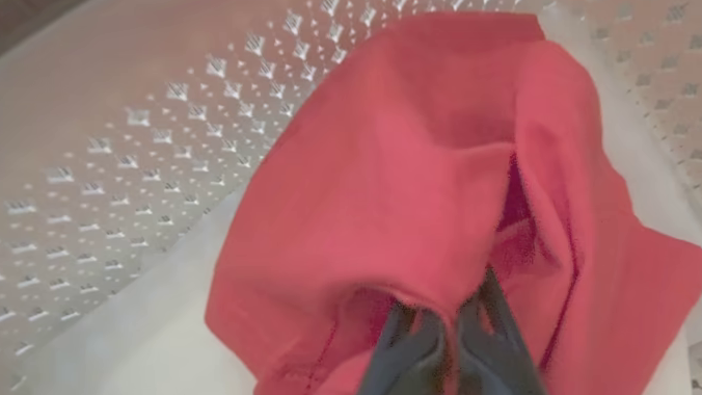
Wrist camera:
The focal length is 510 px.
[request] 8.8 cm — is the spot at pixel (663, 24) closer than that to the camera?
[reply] No.
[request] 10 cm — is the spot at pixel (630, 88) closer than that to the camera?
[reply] No.
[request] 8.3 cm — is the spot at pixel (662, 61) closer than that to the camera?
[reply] No.
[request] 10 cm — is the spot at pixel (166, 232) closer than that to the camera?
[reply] No.
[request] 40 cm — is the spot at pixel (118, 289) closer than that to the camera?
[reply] Yes.
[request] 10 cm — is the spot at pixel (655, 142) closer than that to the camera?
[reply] No.
